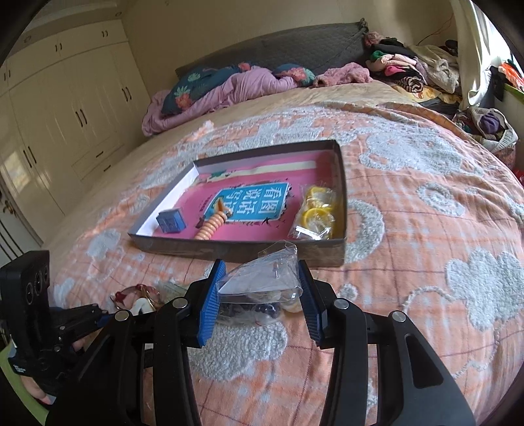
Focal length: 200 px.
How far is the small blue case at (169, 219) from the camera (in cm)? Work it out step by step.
Physical size ≈ 3.9 cm
Opposite edges: (165, 209), (175, 233)
Apparent size = √((175 - 165)² + (233 - 209)²) = 26 px
Depth = focal length × physical size / apparent size = 200 × 3.9 / 26 = 30.0 cm
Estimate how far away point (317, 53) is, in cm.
137.5
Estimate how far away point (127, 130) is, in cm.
202.7
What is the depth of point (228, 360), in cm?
14.4
